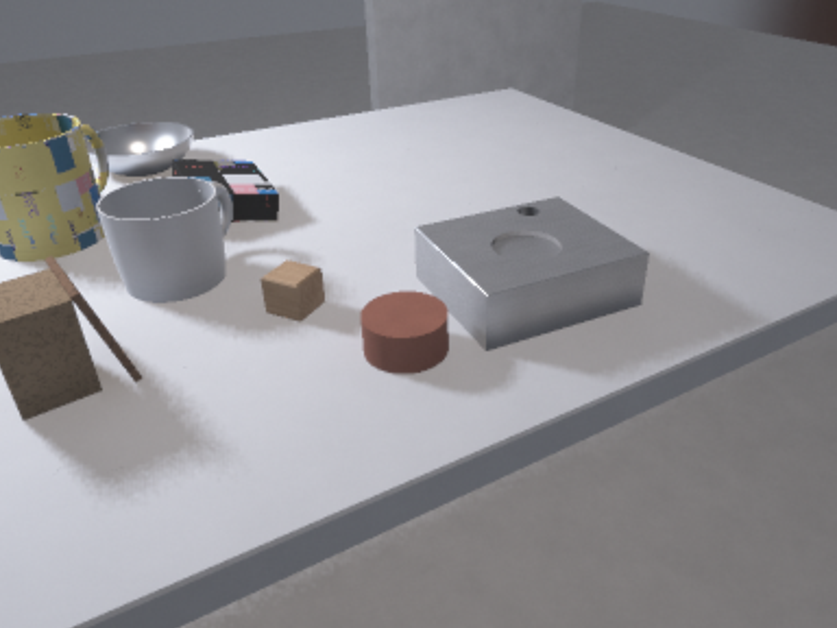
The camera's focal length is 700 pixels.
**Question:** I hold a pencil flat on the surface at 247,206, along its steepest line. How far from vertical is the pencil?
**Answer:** 0 deg

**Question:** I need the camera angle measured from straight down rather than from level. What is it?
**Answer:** 58 deg

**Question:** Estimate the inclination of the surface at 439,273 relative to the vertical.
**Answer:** 0 deg

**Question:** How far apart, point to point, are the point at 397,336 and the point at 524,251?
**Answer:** 0.13 meters

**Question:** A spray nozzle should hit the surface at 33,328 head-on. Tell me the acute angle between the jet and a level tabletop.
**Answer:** 0 deg

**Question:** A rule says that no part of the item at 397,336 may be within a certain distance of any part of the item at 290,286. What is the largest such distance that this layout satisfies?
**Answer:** 0.06 meters

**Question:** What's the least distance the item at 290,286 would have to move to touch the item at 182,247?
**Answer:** 0.06 meters

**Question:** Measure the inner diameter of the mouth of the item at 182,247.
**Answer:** 0.08 meters

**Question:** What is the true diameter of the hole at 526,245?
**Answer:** 0.05 meters

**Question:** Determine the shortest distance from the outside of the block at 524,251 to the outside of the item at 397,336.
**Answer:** 0.02 meters

